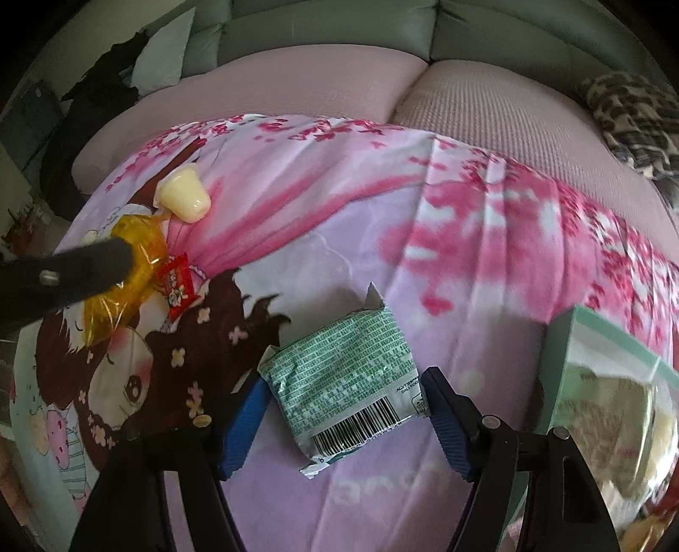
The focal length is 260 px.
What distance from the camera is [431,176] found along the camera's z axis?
0.181 metres

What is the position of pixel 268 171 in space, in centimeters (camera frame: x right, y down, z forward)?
(-5.8, -8.7, 19.9)

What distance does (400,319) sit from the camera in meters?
0.130

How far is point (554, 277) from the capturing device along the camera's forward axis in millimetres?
130

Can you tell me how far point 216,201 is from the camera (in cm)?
19.0

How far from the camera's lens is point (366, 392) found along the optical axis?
0.301ft

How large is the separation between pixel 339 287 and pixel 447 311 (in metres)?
0.060

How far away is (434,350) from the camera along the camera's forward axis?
0.395 feet

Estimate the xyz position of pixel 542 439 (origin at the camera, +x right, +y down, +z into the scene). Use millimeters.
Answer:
(71, 54, 56)

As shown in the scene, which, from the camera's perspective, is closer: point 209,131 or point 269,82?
point 209,131

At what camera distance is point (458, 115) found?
0.259 metres

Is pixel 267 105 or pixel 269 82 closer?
pixel 267 105

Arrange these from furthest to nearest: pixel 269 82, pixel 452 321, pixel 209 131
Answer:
pixel 269 82, pixel 209 131, pixel 452 321

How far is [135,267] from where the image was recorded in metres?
0.135

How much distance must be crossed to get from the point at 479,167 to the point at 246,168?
200mm

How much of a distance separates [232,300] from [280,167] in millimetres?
117

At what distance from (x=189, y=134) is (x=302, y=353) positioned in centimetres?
34.1

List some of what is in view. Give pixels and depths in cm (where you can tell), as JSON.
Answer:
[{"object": "pink cushions", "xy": [296, 88], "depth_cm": 34.1}, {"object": "printed sheet", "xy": [488, 263], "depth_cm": 14.0}, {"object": "clear-fronted box", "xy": [611, 382]}, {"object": "green packet", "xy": [343, 378], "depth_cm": 9.5}]
